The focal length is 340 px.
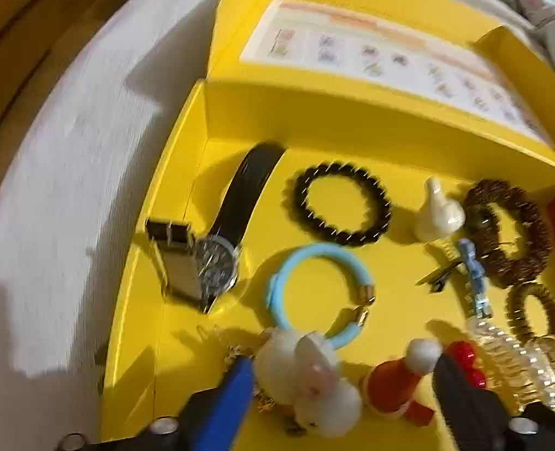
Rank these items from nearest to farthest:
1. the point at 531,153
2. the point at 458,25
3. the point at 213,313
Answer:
the point at 213,313 → the point at 531,153 → the point at 458,25

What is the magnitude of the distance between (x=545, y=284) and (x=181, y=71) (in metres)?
0.357

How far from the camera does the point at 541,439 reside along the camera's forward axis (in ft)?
0.161

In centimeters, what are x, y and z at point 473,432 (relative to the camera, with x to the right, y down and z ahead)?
(4.9, 5.3, 6.4)

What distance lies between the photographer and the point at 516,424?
0.188ft

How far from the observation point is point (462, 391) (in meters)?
0.077

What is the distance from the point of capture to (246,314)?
0.612ft

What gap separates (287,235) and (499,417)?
0.537 ft

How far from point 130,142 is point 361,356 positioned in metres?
0.214

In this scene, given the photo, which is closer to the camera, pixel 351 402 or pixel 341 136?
pixel 351 402

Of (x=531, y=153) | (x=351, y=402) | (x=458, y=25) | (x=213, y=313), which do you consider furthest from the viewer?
(x=458, y=25)

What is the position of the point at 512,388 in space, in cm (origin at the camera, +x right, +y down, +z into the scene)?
(14.5, 10.0, 15.6)

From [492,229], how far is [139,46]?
36.2 cm

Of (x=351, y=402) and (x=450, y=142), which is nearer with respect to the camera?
(x=351, y=402)

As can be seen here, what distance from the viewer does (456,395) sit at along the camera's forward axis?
0.079m

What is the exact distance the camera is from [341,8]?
0.332m

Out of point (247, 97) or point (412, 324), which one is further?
point (247, 97)

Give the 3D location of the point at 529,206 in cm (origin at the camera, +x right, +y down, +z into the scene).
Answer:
(21.1, -2.4, 22.9)

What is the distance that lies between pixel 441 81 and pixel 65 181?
12.24 inches

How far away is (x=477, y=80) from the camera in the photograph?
27.6 cm

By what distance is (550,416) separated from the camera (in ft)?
0.343

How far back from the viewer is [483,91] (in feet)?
0.860

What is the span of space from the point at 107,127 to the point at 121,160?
4.4cm
